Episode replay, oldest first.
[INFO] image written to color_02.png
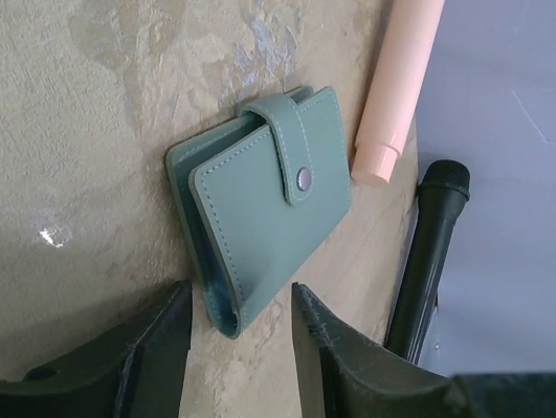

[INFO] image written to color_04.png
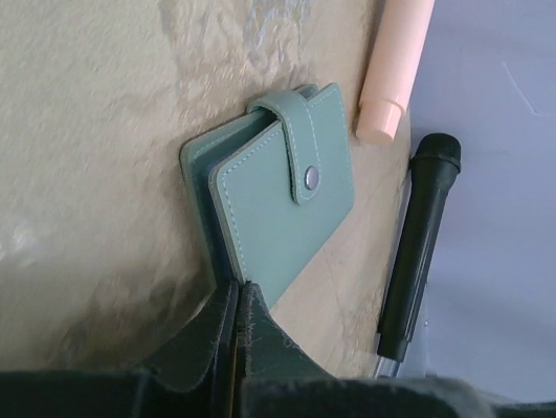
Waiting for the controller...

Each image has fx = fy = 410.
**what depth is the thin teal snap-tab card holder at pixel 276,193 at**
15.1 cm.

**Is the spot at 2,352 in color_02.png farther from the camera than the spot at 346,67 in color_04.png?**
No.

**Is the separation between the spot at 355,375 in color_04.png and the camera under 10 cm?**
No.

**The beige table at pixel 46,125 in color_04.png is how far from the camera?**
9.2 cm.

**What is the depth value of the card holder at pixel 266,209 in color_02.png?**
15.7 cm.

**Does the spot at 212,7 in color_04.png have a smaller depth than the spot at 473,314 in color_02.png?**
Yes.

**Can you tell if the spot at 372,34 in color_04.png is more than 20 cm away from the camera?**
Yes.

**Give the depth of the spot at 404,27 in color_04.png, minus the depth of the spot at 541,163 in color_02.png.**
-12.1 cm.

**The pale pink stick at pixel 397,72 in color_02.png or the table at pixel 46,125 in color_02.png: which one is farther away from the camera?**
The pale pink stick.

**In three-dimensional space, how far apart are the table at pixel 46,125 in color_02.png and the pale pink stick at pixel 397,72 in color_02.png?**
22.3 cm.

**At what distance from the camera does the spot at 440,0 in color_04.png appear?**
37.0 cm.

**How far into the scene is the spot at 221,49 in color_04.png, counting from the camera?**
14.5 cm.

